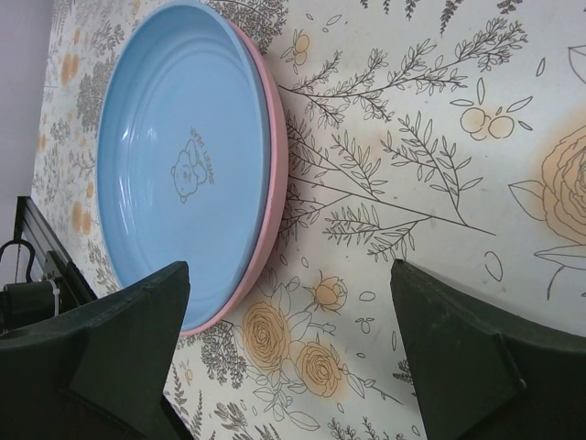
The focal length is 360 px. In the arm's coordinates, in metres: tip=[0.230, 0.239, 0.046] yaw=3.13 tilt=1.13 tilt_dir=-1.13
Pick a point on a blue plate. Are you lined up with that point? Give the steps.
Blue plate: at (184, 135)
Going straight down, the gripper lands at: (338, 268)
Gap right in the image ~ -0.115 m
Gap up in the image ~ 0.088 m
Image right, in the arm's axes = (cos(yaw), sin(yaw)) = (cos(3.13), sin(3.13)) = (-1.000, 0.012)
Image up, in the arm's axes = (-sin(yaw), cos(yaw)) = (-0.012, -1.000)
Move = gap right * image right + gap up * image up = -0.115 * (-1.000, 0.012) + 0.088 * (-0.012, -1.000) = (0.114, -0.089) m
Target = tip + move = (0.230, 0.239) + (0.114, -0.089) = (0.344, 0.150) m
Distance to move = sqrt(0.114**2 + (-0.089)**2) = 0.145 m
Lined up (within 0.02 m)? 0.145 >= 0.02, so no
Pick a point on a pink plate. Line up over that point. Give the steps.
Pink plate: at (279, 148)
Going straight down, the gripper lands at: (338, 268)
Gap right in the image ~ -0.013 m
Gap up in the image ~ 0.056 m
Image right, in the arm's axes = (cos(yaw), sin(yaw)) = (cos(3.13), sin(3.13)) = (-1.000, 0.012)
Image up, in the arm's axes = (-sin(yaw), cos(yaw)) = (-0.012, -1.000)
Move = gap right * image right + gap up * image up = -0.013 * (-1.000, 0.012) + 0.056 * (-0.012, -1.000) = (0.012, -0.056) m
Target = tip + move = (0.230, 0.239) + (0.012, -0.056) = (0.242, 0.183) m
Distance to move = sqrt(0.012**2 + (-0.056)**2) = 0.057 m
Lined up already (within 0.02 m)? 0.057 >= 0.02, so no
